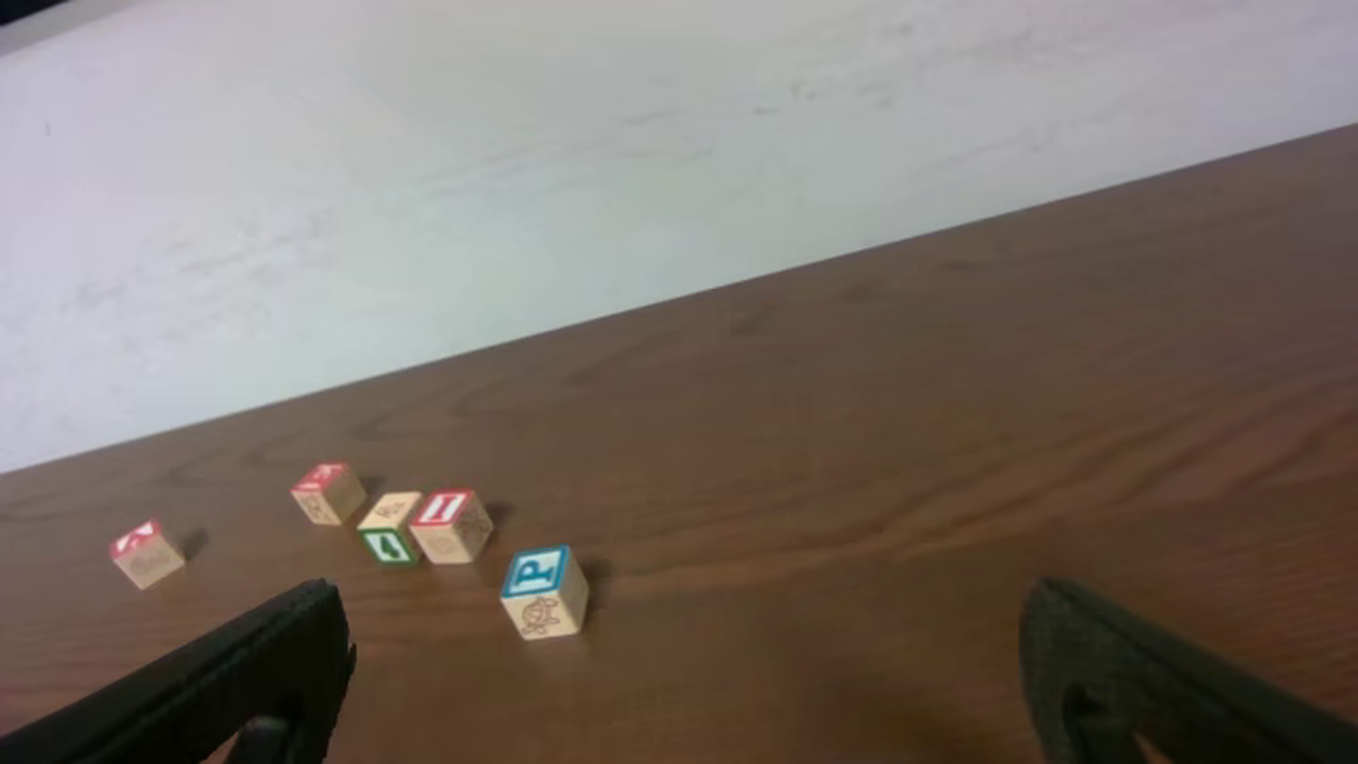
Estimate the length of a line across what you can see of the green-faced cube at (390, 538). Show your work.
Actual size: about 4.0 cm
Edge pixels: (390, 495), (390, 563)
Size in the image = 563 - 495 = 68 px
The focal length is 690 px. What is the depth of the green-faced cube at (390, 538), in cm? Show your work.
Depth = focal length * actual size / size in the image = 690 * 4.0 / 68 = 40.6 cm
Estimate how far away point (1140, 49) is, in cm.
52.8
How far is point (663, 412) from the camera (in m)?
0.475
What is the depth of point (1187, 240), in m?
0.471
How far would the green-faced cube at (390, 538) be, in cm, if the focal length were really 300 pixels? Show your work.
Depth = focal length * actual size / size in the image = 300 * 4.0 / 68 = 17.6 cm
